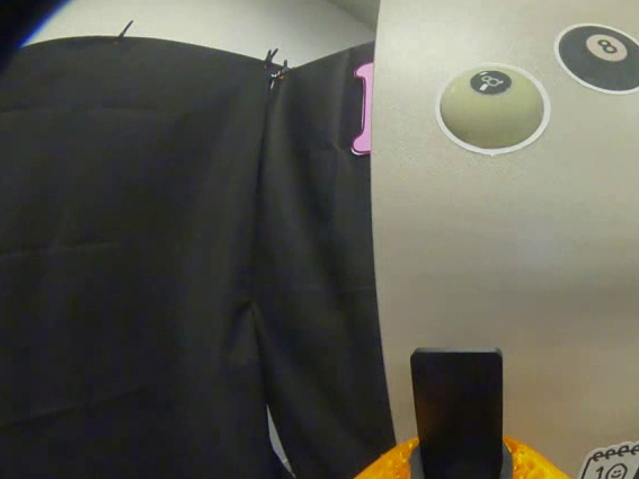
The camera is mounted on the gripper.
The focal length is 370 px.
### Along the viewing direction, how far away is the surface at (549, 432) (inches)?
Estimated at 4.0 in.

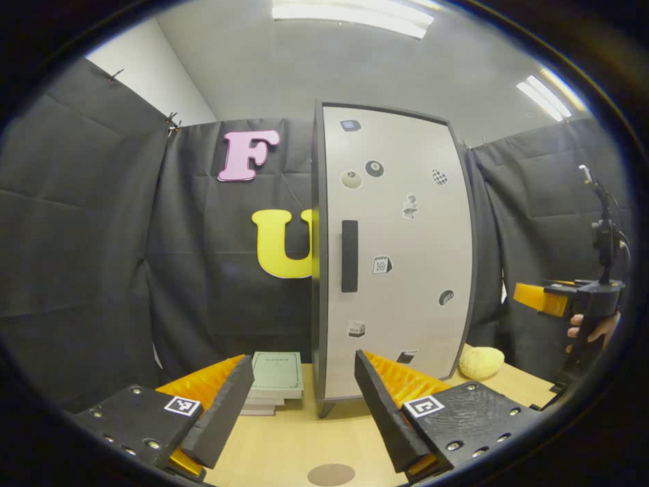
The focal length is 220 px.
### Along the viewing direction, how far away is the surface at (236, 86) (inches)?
Estimated at 71.0 in.

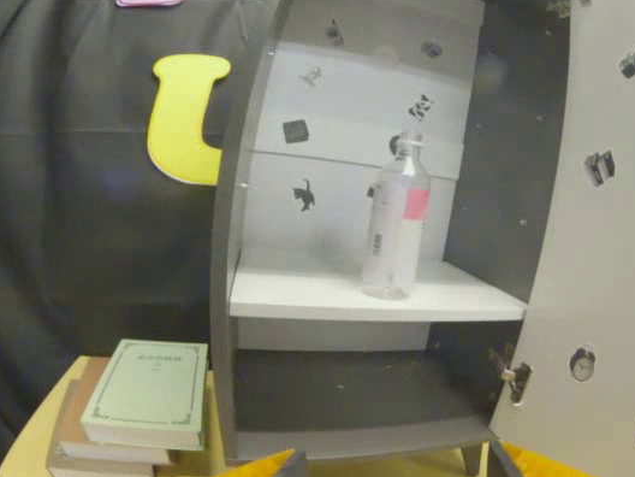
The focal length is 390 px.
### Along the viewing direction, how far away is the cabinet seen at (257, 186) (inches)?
Estimated at 24.8 in.

